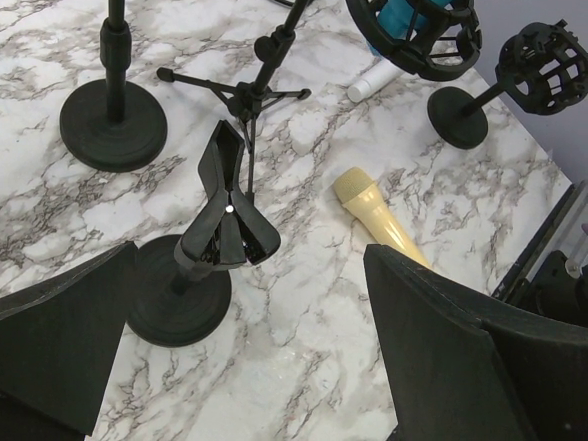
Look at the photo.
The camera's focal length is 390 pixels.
[request] Moving the gripper 0.5 metres ahead, are its fingertips left short of the short stand @ x=113, y=126?
[reply] No.
[request] which direction does the short stand @ x=113, y=126 need to be dragged to reach the microphone @ x=358, y=191, right or left?
[reply] Right.
[request] Is advancing the gripper 0.5 metres enough to take its fingertips past the microphone @ x=358, y=191?
[reply] Yes.
